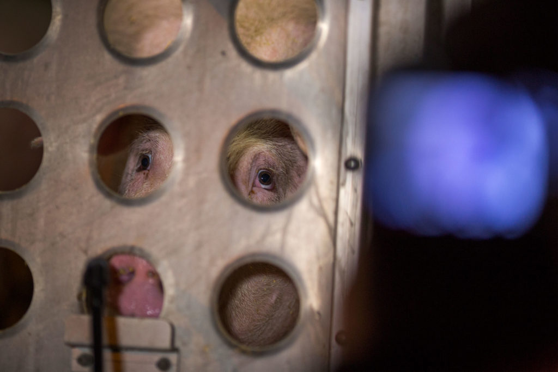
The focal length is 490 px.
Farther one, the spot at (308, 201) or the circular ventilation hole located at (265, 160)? The circular ventilation hole located at (265, 160) is more distant.
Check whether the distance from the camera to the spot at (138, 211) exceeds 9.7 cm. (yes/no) yes
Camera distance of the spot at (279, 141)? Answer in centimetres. Approximately 46.1 cm.
